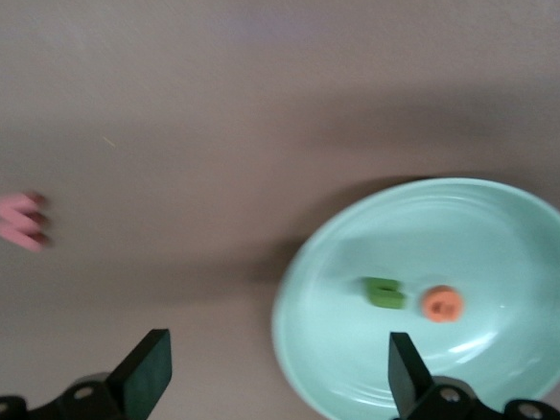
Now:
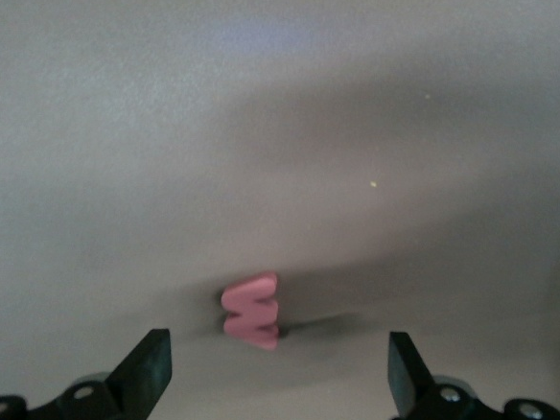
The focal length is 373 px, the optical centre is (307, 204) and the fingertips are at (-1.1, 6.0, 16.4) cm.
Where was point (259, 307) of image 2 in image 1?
[25, 219]
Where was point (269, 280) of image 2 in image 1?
[35, 200]
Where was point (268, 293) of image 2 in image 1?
[34, 210]
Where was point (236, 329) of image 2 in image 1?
[7, 233]
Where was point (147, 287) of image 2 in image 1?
out of view
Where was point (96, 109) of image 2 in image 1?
out of view
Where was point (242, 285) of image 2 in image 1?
[11, 200]
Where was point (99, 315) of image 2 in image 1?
out of view
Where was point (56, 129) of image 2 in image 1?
out of view
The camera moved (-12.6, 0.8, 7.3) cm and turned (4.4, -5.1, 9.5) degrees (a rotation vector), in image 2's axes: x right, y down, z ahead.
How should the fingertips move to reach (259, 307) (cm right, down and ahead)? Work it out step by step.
In image 1: (25, 219)
Lens distortion: small
Without the rotation = (25, 219) rotated by (-4.4, 5.1, -9.5) degrees = (80, 288)
Parallax in x = 80 - 259 = -179 px
Pixels from centre = 80 - 307 = -227 px
Depth = (focal length * move right - pixels from centre * move ahead) / parallax = (373 * (-12.6) - (-227) * 7.3) / (-179) = (-4699.8 - (-1657.1)) / (-179) = -3042.7 / (-179) = 17.0 cm
Right of the camera = (x - centre x) * depth / focal length = (259 - 307) * 17.0 / 373 = -2.2 cm
Down from the camera = (y - centre y) * depth / focal length = (307 - 204) * 17.0 / 373 = 4.7 cm
From the fingertips = (right, down, depth) - fingertips = (-2.2, 4.7, 17.0) - (-1.1, 6.0, 16.4) = (-1.1, -1.3, 0.6) cm
Between the fingers? maybe
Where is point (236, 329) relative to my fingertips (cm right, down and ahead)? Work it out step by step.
In image 1: (7, 233)
Lens distortion: small
Without the rotation = (7, 233) rotated by (-4.4, 5.1, -9.5) degrees = (65, 303)
Parallax in x = 65 - 236 = -171 px
Pixels from centre = 65 - 307 = -242 px
Depth = (focal length * move right - pixels from centre * move ahead) / parallax = (373 * (-12.6) - (-242) * 7.3) / (-171) = (-4699.8 - (-1766.6)) / (-171) = -2933.2 / (-171) = 17.2 cm
Right of the camera = (x - centre x) * depth / focal length = (236 - 307) * 17.2 / 373 = -3.3 cm
Down from the camera = (y - centre y) * depth / focal length = (329 - 204) * 17.2 / 373 = 5.8 cm
From the fingertips = (right, down, depth) - fingertips = (-3.3, 5.8, 17.2) - (-1.1, 6.0, 16.4) = (-2.2, -0.2, 0.8) cm
Between the fingers? maybe
